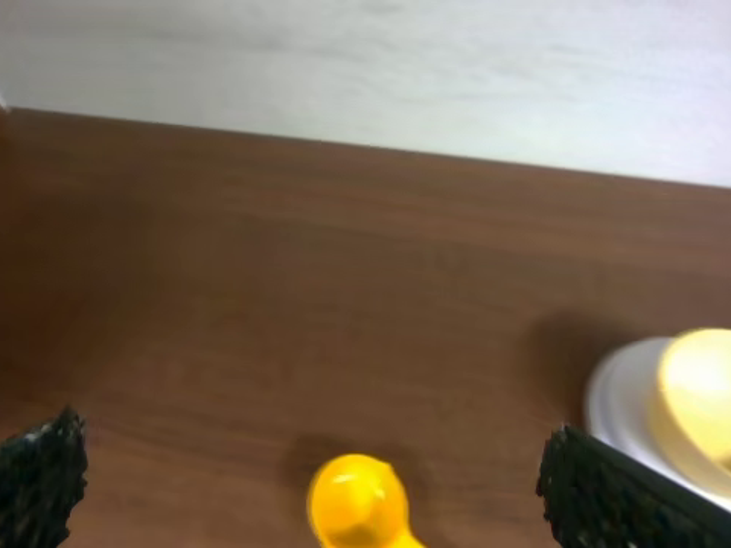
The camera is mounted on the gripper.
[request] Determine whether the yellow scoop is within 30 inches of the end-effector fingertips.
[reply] yes
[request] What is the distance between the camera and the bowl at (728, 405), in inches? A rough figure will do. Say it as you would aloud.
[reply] fourteen inches
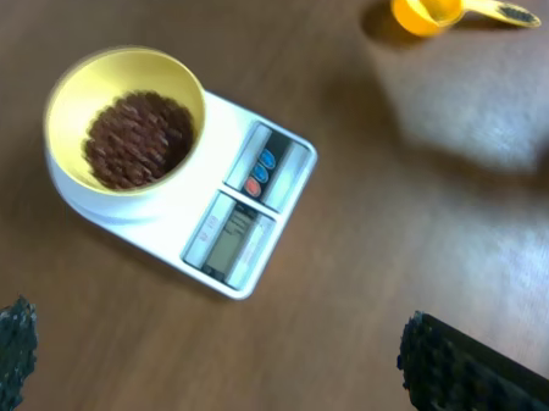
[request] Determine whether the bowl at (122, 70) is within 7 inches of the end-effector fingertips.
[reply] no
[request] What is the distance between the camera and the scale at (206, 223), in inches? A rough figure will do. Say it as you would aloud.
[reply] thirteen inches
